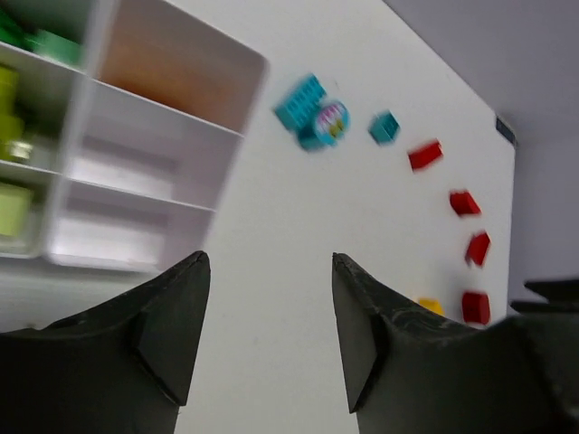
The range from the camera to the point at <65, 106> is 0.221 meters.
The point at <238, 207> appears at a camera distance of 0.364 meters.
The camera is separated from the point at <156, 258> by 0.308 meters.
